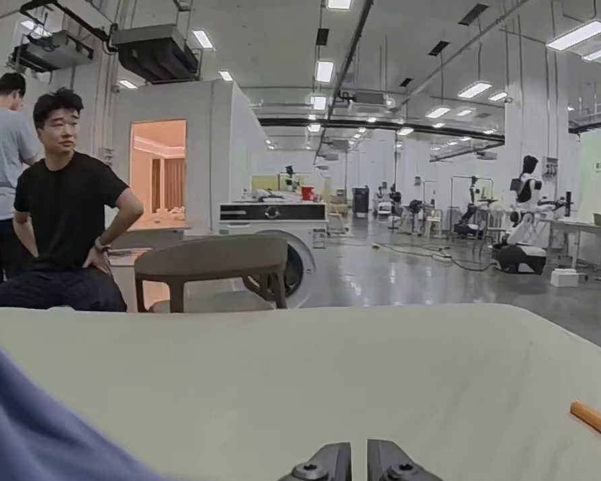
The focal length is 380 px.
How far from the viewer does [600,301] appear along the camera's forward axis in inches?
116.43

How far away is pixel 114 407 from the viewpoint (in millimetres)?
504

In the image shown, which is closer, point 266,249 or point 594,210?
point 266,249

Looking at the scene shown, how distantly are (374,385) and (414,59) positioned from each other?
9192mm

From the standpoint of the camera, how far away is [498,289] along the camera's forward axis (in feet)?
11.784

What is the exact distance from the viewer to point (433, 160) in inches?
302.75

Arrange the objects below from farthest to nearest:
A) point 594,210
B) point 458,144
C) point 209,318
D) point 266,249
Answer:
point 458,144 → point 594,210 → point 266,249 → point 209,318

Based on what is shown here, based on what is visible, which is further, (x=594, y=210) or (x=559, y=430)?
(x=594, y=210)

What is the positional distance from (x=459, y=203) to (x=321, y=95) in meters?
3.862

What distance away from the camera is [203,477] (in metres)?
0.362

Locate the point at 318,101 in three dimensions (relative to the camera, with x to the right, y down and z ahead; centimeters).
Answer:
(32.9, -310.9, 820.9)

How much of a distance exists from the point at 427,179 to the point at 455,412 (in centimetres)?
783.6

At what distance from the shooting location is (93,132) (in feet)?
19.911

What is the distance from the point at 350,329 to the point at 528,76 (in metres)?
7.328

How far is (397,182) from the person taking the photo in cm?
783.4

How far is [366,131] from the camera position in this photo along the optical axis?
781.9cm

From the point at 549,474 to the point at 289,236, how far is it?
182.2 cm

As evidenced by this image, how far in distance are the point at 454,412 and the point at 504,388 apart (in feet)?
0.406

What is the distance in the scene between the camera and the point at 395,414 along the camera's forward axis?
476mm

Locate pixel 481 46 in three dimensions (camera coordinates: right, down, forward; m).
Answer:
(3.656, -4.279, 6.888)

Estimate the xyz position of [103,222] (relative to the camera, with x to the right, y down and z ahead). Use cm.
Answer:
(-86.1, -9.5, 154.7)

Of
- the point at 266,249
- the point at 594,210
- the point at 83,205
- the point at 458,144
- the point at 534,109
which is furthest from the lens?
the point at 458,144

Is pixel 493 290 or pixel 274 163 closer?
pixel 493 290
